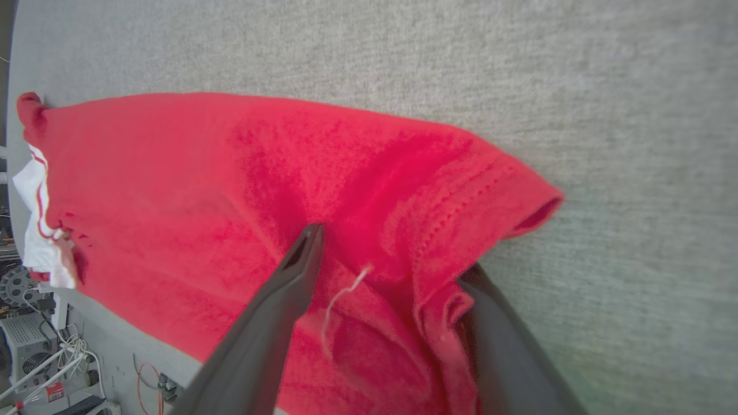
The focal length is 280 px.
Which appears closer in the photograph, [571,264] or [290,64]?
[571,264]

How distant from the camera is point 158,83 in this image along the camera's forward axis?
0.507 ft

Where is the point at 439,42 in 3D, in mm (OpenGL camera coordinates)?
(22, 50, -87)

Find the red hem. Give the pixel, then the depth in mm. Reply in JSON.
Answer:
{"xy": [461, 230], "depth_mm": 82}

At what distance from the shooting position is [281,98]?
4.50 inches

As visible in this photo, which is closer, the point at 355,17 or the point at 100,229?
the point at 355,17

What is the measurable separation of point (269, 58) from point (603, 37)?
113 millimetres

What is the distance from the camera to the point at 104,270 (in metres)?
0.197

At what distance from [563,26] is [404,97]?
46 millimetres

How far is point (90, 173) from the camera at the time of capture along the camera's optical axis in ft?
0.622

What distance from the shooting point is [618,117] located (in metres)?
0.070

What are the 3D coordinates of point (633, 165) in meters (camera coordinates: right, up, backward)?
(0.068, 0.010, -0.070)

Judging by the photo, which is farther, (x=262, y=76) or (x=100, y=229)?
(x=100, y=229)

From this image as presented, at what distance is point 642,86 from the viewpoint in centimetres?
6.7

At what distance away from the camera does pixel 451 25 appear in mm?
85

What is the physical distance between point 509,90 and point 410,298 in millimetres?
72

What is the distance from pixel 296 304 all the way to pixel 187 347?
130mm

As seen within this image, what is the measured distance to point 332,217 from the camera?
108 mm
